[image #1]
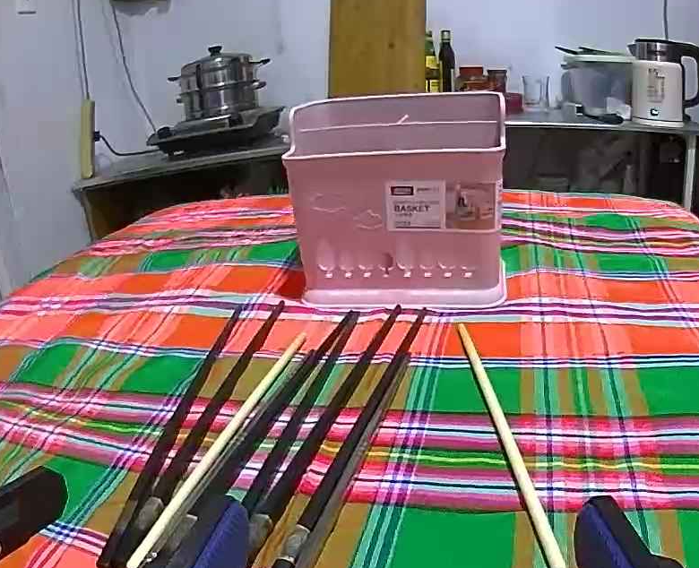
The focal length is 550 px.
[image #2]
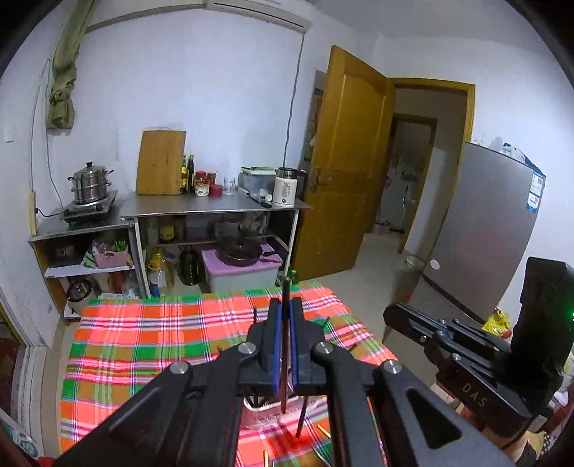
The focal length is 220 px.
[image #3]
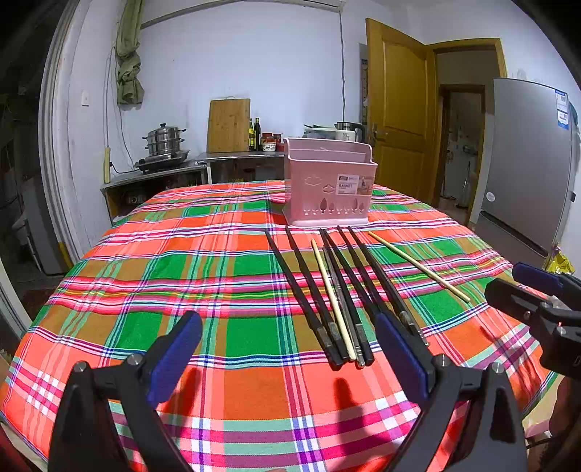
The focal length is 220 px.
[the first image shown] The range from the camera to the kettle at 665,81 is 1.182 m.
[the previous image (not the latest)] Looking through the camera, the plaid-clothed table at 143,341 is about 0.390 m away.
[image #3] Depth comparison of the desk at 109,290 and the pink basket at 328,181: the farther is the pink basket.
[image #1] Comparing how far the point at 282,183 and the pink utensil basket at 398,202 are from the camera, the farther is the point at 282,183.
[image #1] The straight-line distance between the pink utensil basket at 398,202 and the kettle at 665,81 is 1.222 m.
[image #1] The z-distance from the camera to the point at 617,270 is 0.398 m.
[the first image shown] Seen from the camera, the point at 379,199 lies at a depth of 0.358 m.
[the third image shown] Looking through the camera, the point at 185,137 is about 1.452 m away.
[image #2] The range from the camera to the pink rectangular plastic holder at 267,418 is 0.282 m.
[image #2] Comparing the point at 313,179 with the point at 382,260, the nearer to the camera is the point at 313,179.
